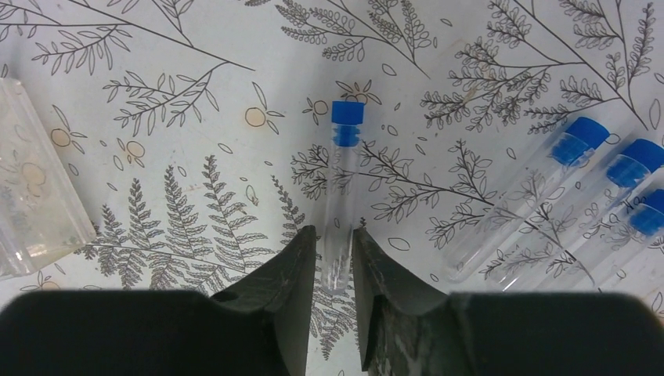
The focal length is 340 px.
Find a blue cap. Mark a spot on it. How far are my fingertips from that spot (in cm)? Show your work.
Where the fingertips would meet: at (333, 233), depth ≈ 14.9 cm
Blue cap: at (646, 221), depth ≈ 13.5 cm
Forward = object depth − fingertip depth = 13.5 − 14.9 = -1.4 cm
Right of the fingertips ≈ 12.7 cm
Down from the fingertips ≈ -0.6 cm
Total distance = √(forward² + right² + down²) = √((-1.4)² + 12.7² + (-0.6)²) = 12.8 cm
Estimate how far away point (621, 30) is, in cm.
12.5
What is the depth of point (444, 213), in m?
0.15
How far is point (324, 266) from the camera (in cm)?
15.6
